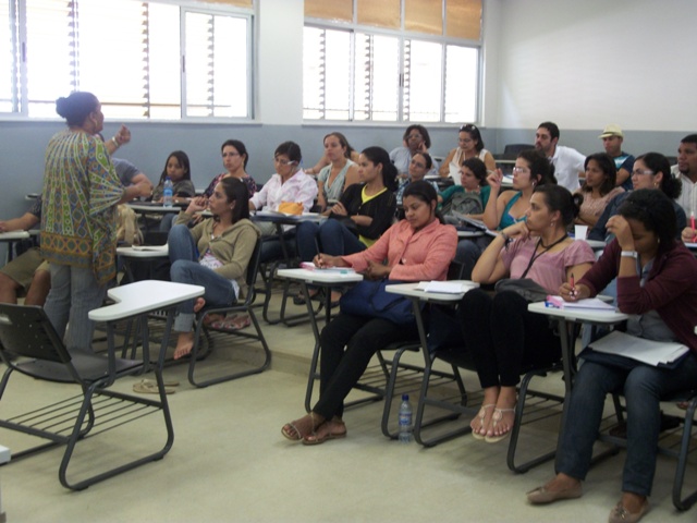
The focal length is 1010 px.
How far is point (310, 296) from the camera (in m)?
6.511
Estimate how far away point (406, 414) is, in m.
4.643
